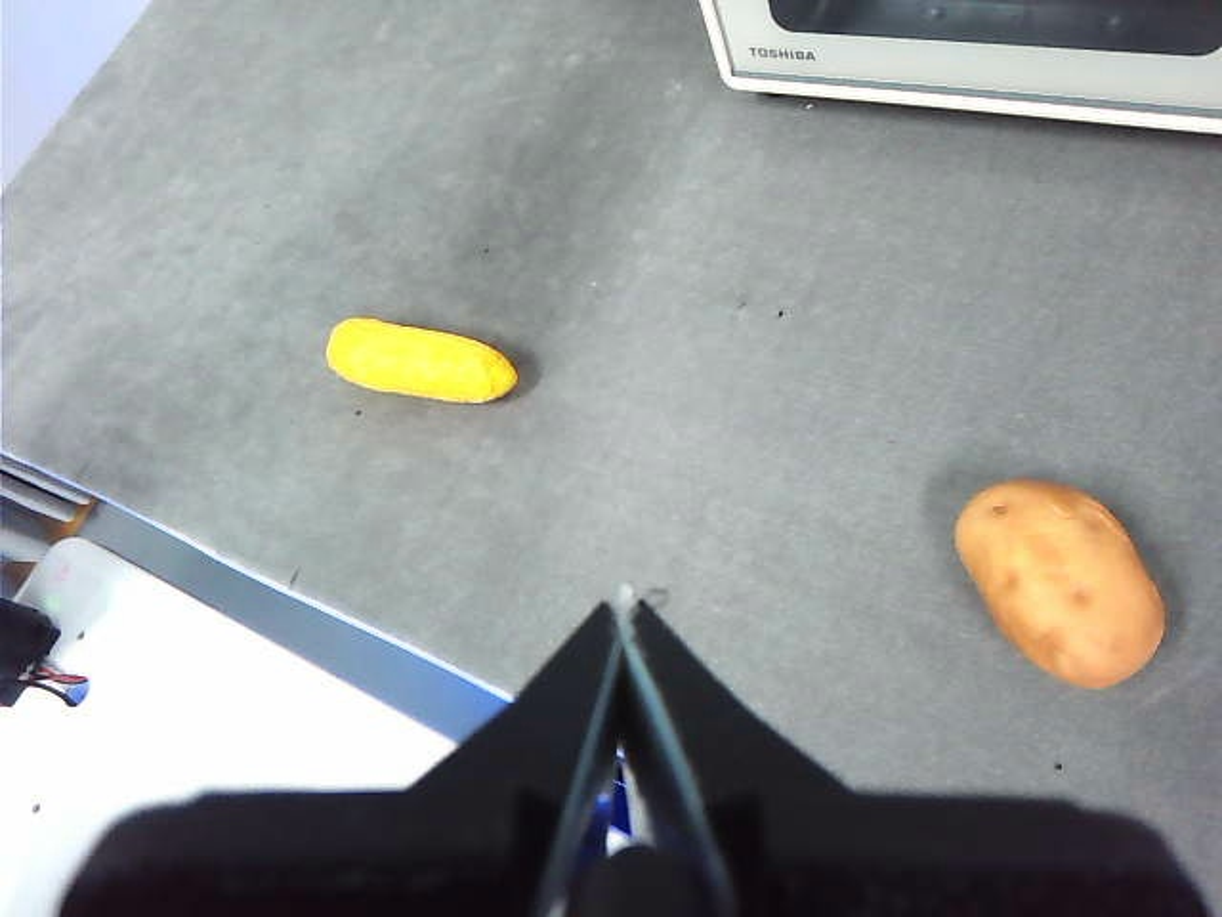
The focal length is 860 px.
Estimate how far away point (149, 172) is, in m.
0.748
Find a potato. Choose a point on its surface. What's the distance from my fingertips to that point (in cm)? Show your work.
Where the fingertips would meet: pixel (625, 622), depth ≈ 13.4 cm
Potato: pixel (1054, 564), depth ≈ 34.0 cm
Ahead = object depth − fingertip depth = 34.0 − 13.4 = 20.6 cm
Right of the fingertips ≈ 16.9 cm
Down from the fingertips ≈ 1.7 cm
Straight-line distance = √(ahead² + right² + down²) = √(20.6² + 16.9² + 1.7²) = 26.7 cm
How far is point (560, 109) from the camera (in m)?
0.623
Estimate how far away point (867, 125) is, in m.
0.531
